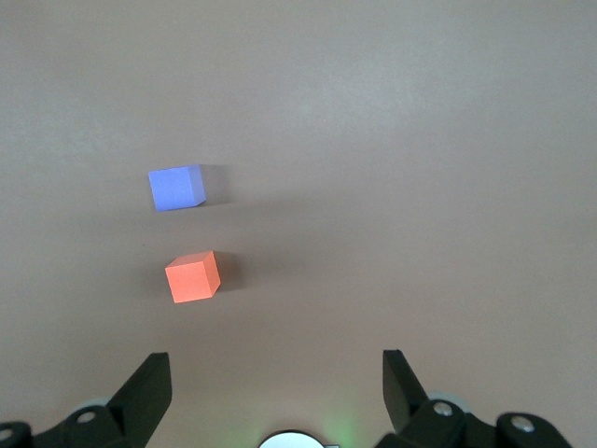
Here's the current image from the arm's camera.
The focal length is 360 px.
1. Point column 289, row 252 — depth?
about 61.1 centimeters
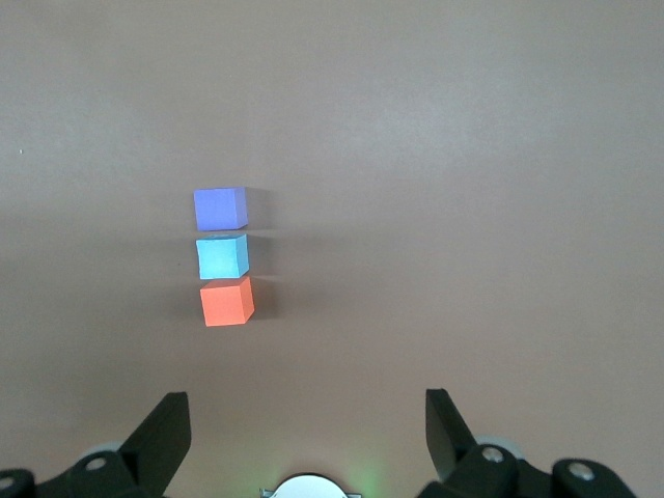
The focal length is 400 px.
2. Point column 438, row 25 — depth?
about 57.3 centimeters
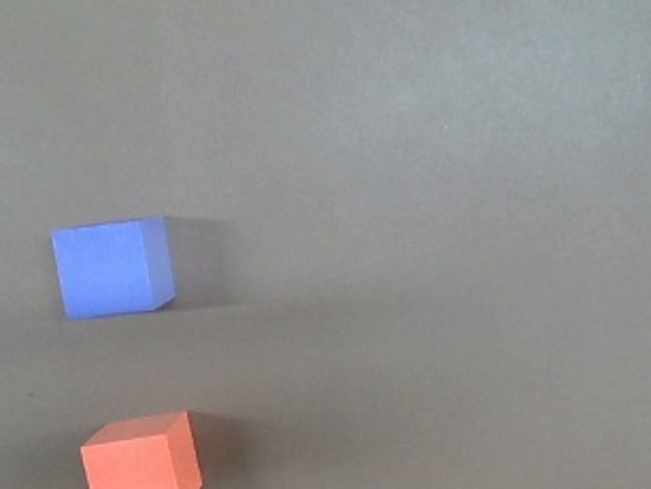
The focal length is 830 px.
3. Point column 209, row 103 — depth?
about 59.5 centimeters
